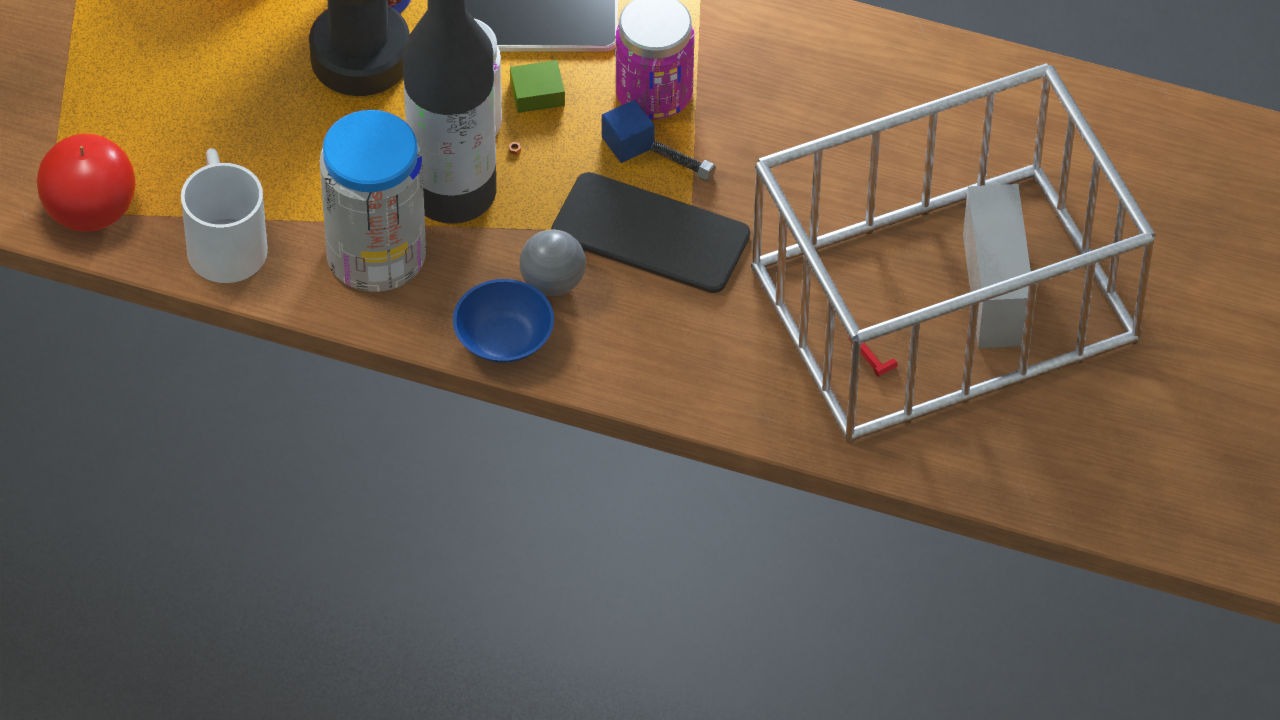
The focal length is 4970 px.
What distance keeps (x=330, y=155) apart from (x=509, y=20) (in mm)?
336

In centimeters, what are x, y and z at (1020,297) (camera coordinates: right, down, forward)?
(31.9, -5.2, 416.5)

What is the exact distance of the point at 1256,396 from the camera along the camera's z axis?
13.750ft

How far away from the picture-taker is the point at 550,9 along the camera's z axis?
4.42 meters

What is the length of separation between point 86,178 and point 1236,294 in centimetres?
98.6

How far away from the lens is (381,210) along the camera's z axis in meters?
4.15

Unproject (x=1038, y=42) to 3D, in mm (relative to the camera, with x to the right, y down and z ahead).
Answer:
(418, -333, 5210)

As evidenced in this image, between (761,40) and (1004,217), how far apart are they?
0.33 m

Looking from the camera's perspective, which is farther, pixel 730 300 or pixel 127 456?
pixel 127 456

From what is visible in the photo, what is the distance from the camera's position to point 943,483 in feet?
13.57

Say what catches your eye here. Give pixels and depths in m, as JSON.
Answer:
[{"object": "block", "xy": [537, 86], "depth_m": 4.355}, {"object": "ball", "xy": [552, 262], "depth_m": 4.204}]

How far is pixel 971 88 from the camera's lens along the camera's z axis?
419.3 cm

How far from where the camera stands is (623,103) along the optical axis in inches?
171.53

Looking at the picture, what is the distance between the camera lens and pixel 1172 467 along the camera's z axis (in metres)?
4.15

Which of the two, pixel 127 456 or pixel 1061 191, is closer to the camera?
pixel 1061 191

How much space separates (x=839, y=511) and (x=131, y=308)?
0.75 m

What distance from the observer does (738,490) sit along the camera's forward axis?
4.87 meters
